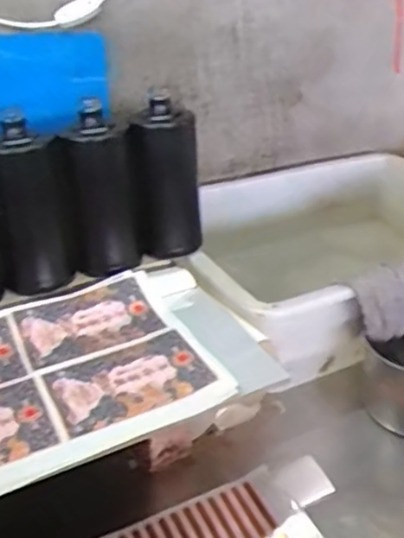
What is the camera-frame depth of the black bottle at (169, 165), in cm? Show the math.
Edge pixels: (159, 90), (169, 258)
Real span across the view ≈ 19.4 cm
Span in pixels = √((169 - 159)² + (258 - 90)²) = 168 px
Focal length ≈ 640 px
Depth = focal length × real span / span in pixels = 640 × 19.4 / 168 = 73.9 cm
